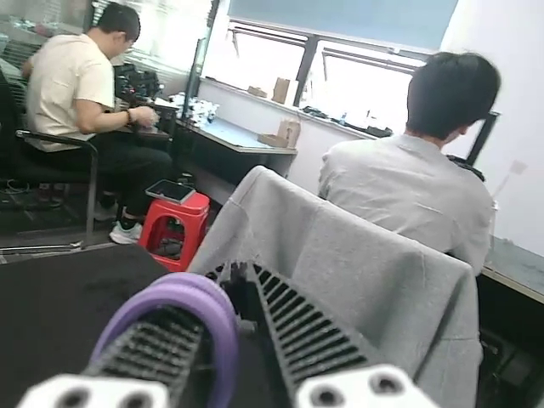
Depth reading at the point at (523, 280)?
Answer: Around 1.4 metres.
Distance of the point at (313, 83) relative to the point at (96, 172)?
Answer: Around 1.4 metres.
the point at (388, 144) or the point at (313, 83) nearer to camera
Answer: The point at (388, 144).
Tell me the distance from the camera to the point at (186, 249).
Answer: Around 2.0 metres.
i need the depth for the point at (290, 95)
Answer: Around 2.6 metres.
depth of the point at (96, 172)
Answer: Around 1.8 metres.
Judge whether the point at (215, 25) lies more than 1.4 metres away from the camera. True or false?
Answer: True.
